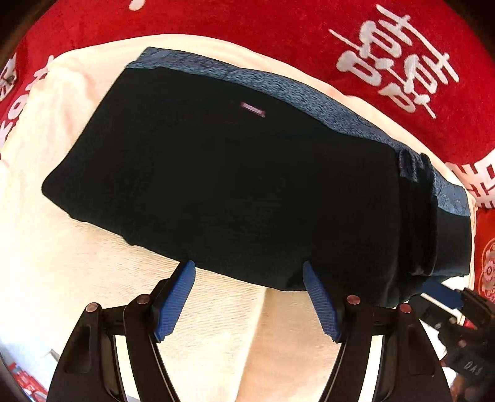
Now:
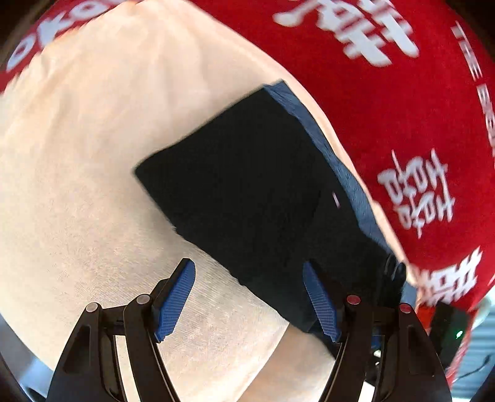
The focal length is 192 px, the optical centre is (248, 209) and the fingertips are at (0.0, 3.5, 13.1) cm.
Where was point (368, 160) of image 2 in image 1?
[310, 54]
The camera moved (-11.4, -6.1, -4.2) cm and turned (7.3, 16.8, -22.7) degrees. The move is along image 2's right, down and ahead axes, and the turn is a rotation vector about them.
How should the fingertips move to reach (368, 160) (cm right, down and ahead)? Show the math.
Match in image 1: (310, 54)
Lens distortion: large, but it mostly cancels out here
Corrected for the turn = (310, 54) rotated by (-7.3, -16.8, 22.7) degrees = (292, 120)
Shift in x = 292 - 368 = -76 px
Pixels from centre = 292 - 248 = 44 px
Depth = (focal length · move right - pixels from centre · move ahead) / shift = (192 · (-11.4) - 44 · (-4.2)) / (-76) = (-2188.8 - (-184.8)) / (-76) = -2004 / (-76) = 26.4 cm
Right of the camera ≈ 20.0 cm
Down from the camera ≈ -8.1 cm
From the fingertips = (right, down, depth) - fingertips = (20.0, -8.1, 26.4) - (0.0, 3.5, 13.1) = (20.0, -11.6, 13.3) cm
Between the fingers? no
